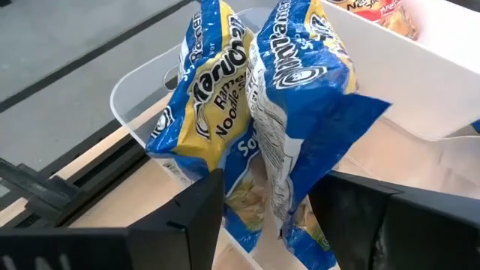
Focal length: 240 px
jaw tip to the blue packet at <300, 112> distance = 4.8 centimeters.
